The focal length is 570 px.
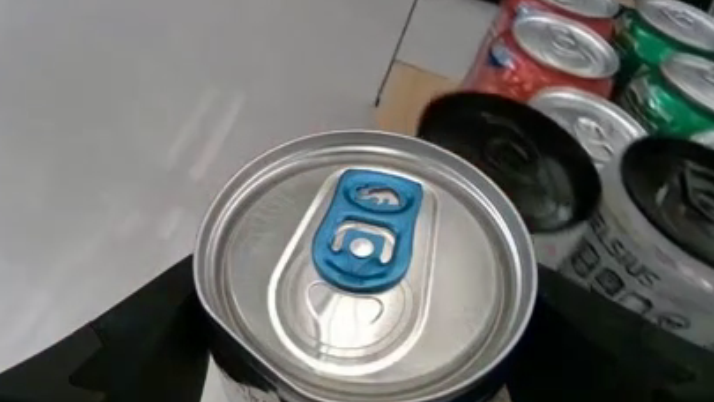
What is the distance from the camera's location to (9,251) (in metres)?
0.32

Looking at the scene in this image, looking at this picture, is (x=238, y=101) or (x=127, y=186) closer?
(x=127, y=186)

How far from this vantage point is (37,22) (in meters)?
0.46

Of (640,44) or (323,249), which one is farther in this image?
(640,44)

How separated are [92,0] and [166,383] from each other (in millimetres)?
522

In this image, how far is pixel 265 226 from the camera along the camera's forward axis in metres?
0.09

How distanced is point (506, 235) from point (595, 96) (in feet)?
0.66

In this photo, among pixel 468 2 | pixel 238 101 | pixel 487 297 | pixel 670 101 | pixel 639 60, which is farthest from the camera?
pixel 468 2

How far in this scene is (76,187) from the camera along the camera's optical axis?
0.36 m

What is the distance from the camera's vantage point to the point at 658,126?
29.5 cm

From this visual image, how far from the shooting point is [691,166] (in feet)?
0.63

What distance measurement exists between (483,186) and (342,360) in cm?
4.0

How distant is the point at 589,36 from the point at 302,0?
354 millimetres

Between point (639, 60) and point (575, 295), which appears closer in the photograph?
point (575, 295)

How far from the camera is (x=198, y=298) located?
86 millimetres

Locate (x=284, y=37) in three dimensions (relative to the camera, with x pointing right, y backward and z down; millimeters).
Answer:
(-70, -535, -156)

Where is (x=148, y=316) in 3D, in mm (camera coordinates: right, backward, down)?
(-28, -74, 16)

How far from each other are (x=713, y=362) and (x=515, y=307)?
0.97 inches

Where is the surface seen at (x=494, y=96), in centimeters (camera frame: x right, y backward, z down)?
(4.2, -18.5, -3.3)

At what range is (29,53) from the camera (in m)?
0.43

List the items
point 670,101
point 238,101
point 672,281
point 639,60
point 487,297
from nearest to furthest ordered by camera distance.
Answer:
point 487,297, point 672,281, point 670,101, point 639,60, point 238,101

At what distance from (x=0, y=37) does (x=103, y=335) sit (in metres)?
0.47

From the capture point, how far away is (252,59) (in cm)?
50.2
